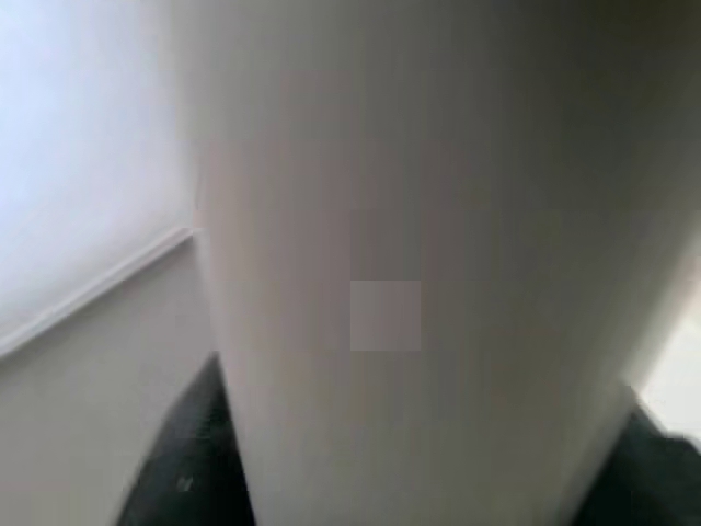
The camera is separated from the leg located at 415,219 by 4 centimetres.
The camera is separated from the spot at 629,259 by 5 centimetres.
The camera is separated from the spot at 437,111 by 4 centimetres.
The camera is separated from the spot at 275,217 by 7 centimetres.
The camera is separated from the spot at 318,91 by 5 centimetres.
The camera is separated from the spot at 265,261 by 7 centimetres.
